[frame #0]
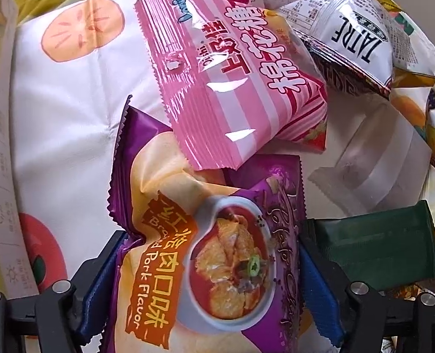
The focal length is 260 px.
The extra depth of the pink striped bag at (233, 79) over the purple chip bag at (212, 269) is 1.5 inches.
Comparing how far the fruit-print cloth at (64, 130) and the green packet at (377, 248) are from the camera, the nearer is the green packet.
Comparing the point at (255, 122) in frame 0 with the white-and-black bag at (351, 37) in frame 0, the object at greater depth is the white-and-black bag at (351, 37) in frame 0.
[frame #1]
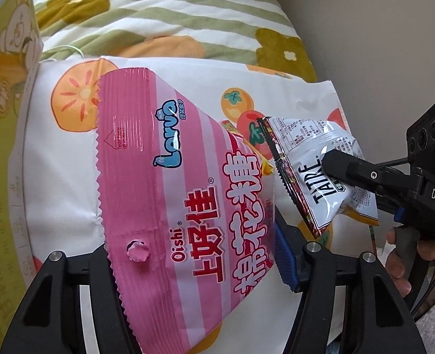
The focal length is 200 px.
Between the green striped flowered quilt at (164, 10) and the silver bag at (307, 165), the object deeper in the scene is the green striped flowered quilt.
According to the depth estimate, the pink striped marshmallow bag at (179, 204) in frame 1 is 2.6 inches from the camera.
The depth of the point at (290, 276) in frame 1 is 3.0 inches.
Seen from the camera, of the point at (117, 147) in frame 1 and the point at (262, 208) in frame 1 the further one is the point at (262, 208) in frame 1.
